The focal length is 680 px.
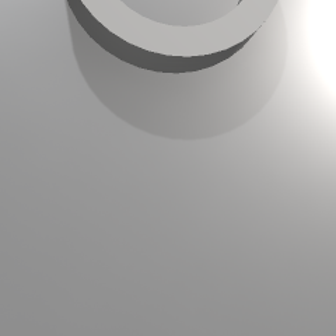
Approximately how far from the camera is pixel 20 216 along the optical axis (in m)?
0.297

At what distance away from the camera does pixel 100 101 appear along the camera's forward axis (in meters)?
0.312

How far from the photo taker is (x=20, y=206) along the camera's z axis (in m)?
0.297

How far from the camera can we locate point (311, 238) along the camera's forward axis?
0.319 meters

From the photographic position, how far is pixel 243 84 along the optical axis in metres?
0.327

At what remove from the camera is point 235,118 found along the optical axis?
0.323 metres

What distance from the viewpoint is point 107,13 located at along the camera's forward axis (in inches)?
11.61

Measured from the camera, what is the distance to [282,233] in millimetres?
317

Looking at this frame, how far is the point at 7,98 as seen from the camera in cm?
30.5
